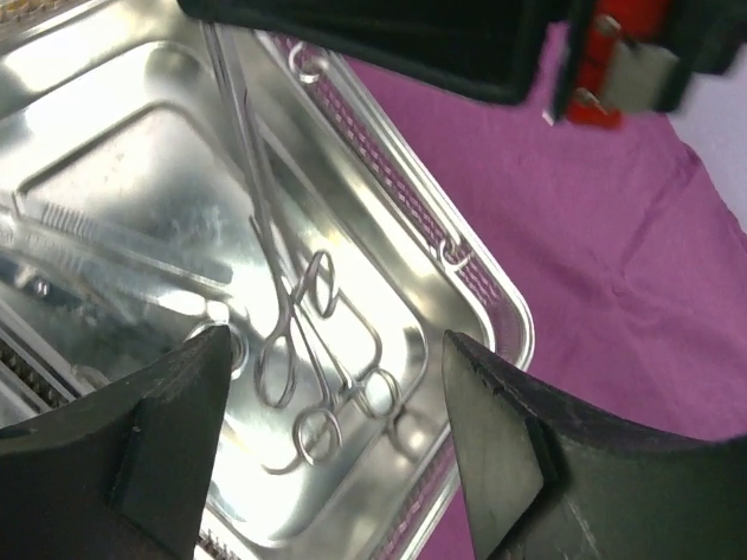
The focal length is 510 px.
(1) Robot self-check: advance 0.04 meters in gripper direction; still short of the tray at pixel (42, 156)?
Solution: yes
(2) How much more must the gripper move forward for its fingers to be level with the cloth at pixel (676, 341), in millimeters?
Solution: Roughly 159 millimeters ahead of the tips.
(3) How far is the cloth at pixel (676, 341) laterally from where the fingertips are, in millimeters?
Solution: Probably 292 millimeters to the right.
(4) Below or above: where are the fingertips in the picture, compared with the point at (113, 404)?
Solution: The fingertips appear above the point at (113, 404) in the picture.
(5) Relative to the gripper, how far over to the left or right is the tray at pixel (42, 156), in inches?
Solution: About 4.9 inches to the left.
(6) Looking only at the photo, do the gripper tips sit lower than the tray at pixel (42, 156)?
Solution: Yes.
